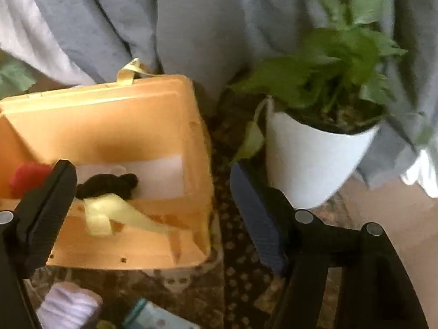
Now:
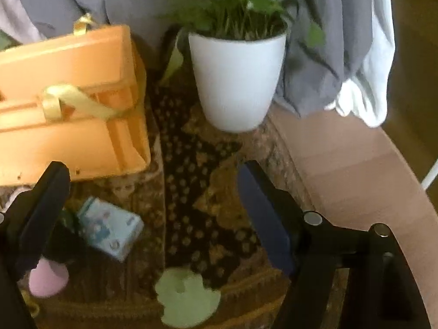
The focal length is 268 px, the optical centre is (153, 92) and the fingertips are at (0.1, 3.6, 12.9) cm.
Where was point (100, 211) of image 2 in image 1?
[154, 317]
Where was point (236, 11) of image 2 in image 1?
[332, 82]
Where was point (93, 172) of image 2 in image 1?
[142, 261]
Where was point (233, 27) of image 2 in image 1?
[322, 98]
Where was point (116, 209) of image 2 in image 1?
[172, 317]
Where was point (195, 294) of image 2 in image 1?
out of view
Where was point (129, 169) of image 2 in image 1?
[185, 262]
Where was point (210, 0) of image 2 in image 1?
[308, 71]
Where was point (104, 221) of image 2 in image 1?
out of view
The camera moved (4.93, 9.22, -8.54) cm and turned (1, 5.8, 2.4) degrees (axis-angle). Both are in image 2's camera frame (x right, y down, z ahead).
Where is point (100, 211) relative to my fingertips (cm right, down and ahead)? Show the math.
In image 1: (154, 317)
Lens distortion: too large to triangulate
Depth by eye ≈ 27.3 cm
Right of the camera ≈ -5.8 cm
Down from the camera ≈ 13.3 cm
Offset = (right, down, depth) - fingertips = (-5.8, 13.3, 27.3) - (0.1, 3.6, 12.9) = (-5.9, 9.7, 14.4) cm
Would closing now pinch that exact spot? no
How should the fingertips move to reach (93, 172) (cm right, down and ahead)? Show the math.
In image 1: (142, 261)
Lens distortion: too large to triangulate
Depth by eye ≈ 34.3 cm
Right of the camera ≈ -8.0 cm
Down from the camera ≈ 10.8 cm
Offset = (right, down, depth) - fingertips = (-8.0, 10.8, 34.3) - (0.1, 3.6, 12.9) = (-8.1, 7.2, 21.4) cm
Would closing now pinch that exact spot? no
